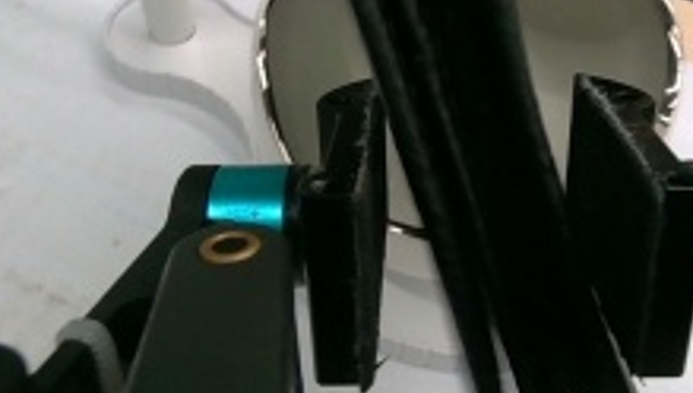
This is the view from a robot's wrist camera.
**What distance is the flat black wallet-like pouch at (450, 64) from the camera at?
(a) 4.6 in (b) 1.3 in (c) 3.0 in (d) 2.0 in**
c

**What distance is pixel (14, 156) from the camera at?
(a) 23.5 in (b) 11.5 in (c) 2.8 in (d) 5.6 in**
b

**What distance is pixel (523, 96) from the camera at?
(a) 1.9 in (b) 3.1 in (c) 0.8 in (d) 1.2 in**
b

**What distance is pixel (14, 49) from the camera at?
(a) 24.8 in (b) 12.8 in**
b

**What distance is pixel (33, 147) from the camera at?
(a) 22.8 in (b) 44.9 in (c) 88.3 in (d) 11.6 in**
d

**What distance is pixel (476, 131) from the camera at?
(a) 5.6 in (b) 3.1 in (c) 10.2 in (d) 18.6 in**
b

